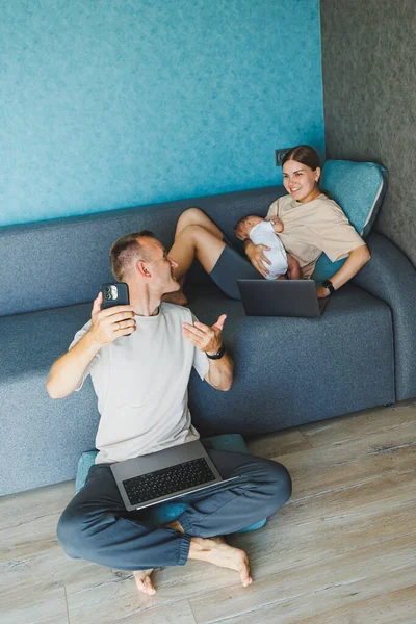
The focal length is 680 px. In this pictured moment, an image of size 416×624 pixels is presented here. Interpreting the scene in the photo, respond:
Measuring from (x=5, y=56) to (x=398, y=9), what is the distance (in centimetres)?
163

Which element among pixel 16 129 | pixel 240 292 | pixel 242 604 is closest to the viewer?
pixel 242 604

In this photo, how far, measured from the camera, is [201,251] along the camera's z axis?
280 centimetres

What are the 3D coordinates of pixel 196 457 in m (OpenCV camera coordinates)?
(-0.04, 0.43, 2.02)

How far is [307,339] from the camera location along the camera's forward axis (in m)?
2.45

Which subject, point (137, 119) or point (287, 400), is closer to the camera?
point (287, 400)

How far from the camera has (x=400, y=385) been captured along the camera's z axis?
8.55ft

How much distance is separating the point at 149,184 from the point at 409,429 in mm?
1629

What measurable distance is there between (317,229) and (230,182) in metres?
0.79

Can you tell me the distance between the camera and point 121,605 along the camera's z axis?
1.83 metres

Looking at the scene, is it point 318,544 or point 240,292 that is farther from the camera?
point 240,292

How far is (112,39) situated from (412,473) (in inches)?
86.6

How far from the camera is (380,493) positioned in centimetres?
214

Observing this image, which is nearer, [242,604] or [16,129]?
[242,604]

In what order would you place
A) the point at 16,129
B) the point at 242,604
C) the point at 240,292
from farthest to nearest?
the point at 16,129 → the point at 240,292 → the point at 242,604

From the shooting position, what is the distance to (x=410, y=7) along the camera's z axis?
245cm

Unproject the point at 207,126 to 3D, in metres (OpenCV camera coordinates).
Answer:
(0.00, -0.88, 3.23)

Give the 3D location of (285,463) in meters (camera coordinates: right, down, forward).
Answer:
(0.27, 0.53, 2.37)

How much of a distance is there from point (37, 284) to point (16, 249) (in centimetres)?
17

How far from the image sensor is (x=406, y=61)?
99.8 inches

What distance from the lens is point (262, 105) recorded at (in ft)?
10.8

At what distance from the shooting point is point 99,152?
3.12 meters

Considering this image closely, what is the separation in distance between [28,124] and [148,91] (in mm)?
561
